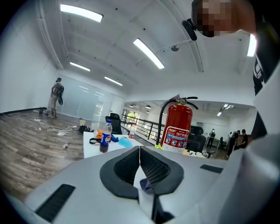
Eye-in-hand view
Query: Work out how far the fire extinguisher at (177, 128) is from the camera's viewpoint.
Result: 0.28 m
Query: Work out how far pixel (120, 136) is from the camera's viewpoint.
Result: 0.86 m
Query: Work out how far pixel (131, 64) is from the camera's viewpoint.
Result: 3.24 m
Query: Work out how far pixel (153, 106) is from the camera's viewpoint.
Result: 5.17 m
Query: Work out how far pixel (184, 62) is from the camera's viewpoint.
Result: 2.14 m
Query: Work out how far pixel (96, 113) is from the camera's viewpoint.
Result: 4.34 m
